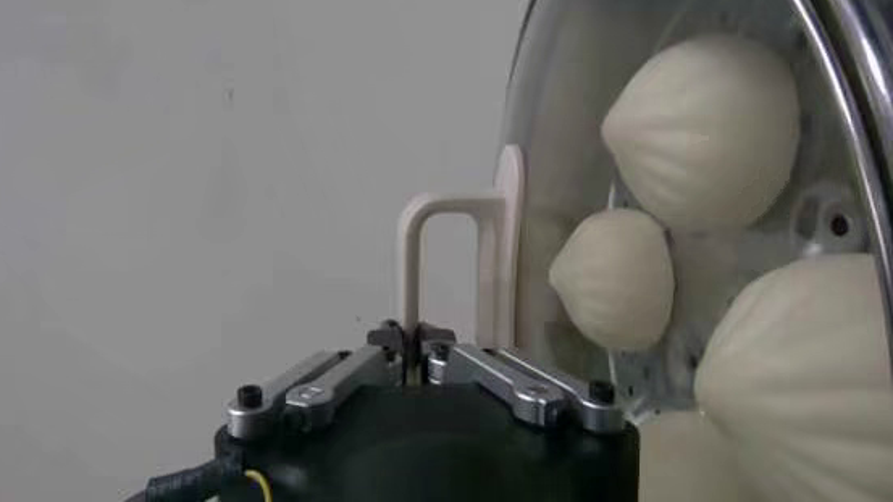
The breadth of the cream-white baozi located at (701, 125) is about 6.5 cm.
